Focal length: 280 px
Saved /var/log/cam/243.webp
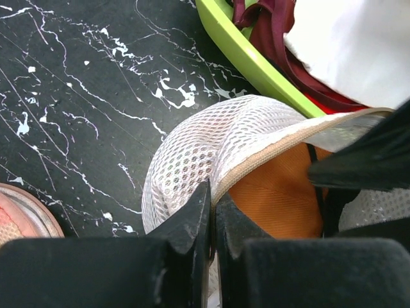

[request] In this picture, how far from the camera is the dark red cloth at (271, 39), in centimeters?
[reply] The depth is 24.4 cm.
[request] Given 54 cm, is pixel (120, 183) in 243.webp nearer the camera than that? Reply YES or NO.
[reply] YES
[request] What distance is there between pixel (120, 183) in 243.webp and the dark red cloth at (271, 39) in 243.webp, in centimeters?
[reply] The distance is about 18.8 cm.
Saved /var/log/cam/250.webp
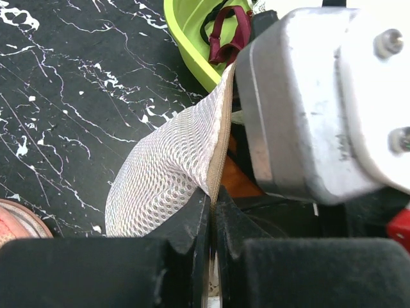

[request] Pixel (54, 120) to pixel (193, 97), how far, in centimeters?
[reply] My estimate is 15.2 cm.
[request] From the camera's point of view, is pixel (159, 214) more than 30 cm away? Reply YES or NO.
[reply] NO
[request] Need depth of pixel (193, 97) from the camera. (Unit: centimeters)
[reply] Roughly 32.7 cm.
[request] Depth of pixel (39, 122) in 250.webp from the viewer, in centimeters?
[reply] It's about 29.2 cm away.
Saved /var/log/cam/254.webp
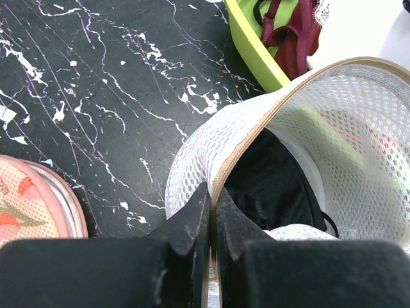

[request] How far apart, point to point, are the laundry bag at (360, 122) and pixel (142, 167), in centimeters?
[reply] roughly 19.6 cm
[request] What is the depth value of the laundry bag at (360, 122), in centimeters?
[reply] It's roughly 18.6 cm from the lens.
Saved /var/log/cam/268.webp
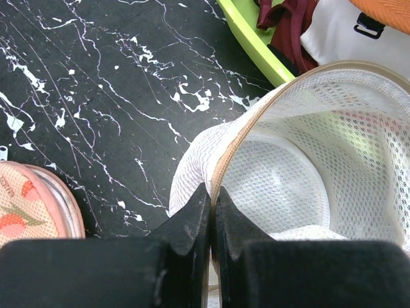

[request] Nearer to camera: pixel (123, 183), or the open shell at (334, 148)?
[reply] The open shell at (334, 148) is nearer the lens.
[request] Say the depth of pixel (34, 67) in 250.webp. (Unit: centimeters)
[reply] About 30.5 cm.
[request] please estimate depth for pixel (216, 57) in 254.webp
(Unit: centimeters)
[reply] 30.6 cm from the camera.
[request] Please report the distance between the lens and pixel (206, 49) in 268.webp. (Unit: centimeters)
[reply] Close to 30.5 cm.
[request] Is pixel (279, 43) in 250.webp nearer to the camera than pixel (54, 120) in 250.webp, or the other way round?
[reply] Looks like pixel (279, 43) in 250.webp.
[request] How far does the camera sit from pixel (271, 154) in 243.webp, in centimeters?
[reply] Looks like 11.6 cm.
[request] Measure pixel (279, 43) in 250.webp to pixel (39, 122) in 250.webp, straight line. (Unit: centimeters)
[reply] Looks like 29.1 cm.
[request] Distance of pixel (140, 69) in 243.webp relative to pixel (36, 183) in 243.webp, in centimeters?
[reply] About 14.0 cm, straight-line.
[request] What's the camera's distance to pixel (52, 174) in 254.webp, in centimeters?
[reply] Somewhere near 24.8 cm.
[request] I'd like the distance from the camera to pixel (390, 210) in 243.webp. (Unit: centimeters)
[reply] The depth is 17.9 cm.
